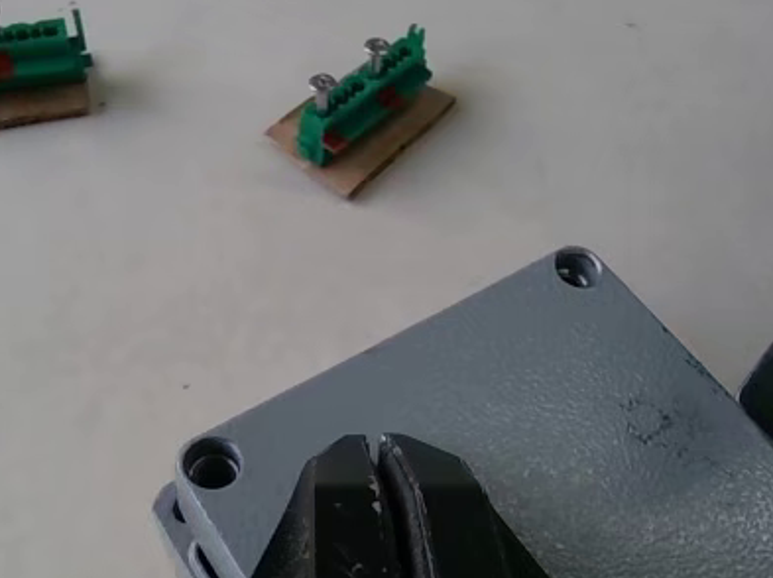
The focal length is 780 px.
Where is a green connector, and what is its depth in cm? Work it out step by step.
Pixel: (347, 111)
Edges: (347, 74), (382, 122)
Size in pixels = √((382 − 347)² + (122 − 74)²) = 59 px
Actual size ≈ 1.5 cm
Distance = focal length × actual size ÷ size in pixels = 780 × 1.5 ÷ 59 = 19.8 cm
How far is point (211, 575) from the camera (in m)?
0.114
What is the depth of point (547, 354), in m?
0.120
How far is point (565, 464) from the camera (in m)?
0.111
